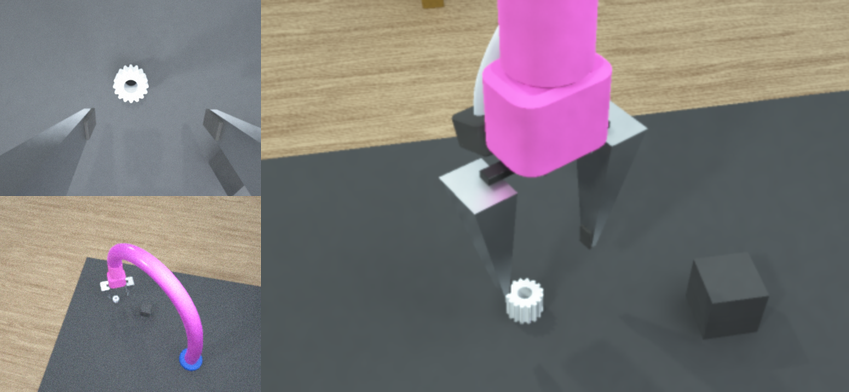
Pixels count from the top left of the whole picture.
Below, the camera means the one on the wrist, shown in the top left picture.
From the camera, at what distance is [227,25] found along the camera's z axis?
4.62 inches

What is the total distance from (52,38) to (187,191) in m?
0.228

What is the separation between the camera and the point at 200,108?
14.7cm

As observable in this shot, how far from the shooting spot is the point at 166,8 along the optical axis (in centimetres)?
11.4

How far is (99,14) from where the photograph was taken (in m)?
0.116

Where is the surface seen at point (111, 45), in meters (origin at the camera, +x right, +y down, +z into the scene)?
(-0.016, -0.043, 0.125)

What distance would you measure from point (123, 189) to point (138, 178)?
27 mm

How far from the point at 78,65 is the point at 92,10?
0.146ft

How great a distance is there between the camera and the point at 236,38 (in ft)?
0.397

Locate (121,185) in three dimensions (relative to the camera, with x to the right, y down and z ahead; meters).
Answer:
(-0.011, 0.108, 0.189)

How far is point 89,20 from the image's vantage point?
0.118 meters

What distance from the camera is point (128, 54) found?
0.127 meters

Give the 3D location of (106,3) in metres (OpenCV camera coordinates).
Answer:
(-0.018, -0.071, 0.113)

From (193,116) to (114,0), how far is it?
4.87 inches

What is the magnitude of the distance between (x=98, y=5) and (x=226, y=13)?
9.8 cm

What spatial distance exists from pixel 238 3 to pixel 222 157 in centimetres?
14.3

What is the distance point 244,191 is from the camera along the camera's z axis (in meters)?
0.131

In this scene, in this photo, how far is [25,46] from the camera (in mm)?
127
